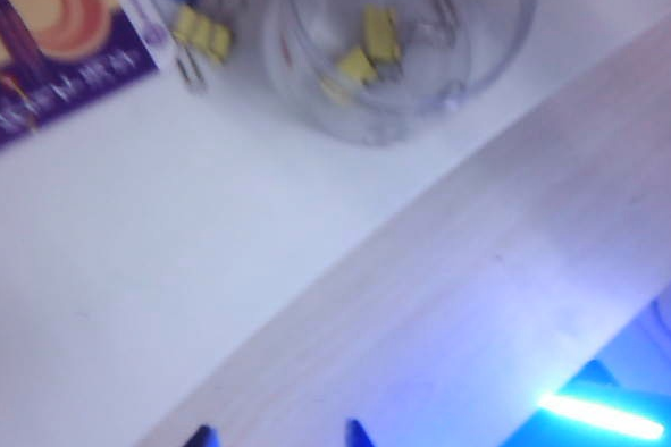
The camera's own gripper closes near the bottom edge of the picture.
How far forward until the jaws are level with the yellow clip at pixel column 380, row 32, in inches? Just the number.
8.0
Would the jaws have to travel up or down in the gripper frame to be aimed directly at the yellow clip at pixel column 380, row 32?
up
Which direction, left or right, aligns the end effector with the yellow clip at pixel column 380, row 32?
right
